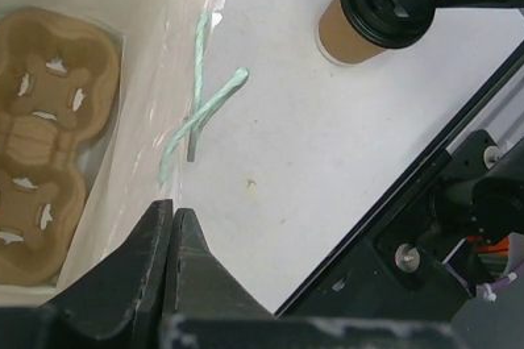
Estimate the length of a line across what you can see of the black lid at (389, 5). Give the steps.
Physical span: about 8.5 cm
Opposite edges: (342, 0), (435, 10)
Span in pixels = sqrt((435 - 342)^2 + (10 - 0)^2) = 94 px
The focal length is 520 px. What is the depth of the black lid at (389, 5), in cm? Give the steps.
Depth = focal length * physical span / span in pixels = 520 * 8.5 / 94 = 47.0 cm
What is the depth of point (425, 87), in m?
0.574
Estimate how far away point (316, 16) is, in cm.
54.4
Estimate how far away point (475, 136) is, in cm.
57.4
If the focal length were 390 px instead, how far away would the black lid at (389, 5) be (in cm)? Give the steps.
Depth = focal length * physical span / span in pixels = 390 * 8.5 / 94 = 35.3 cm
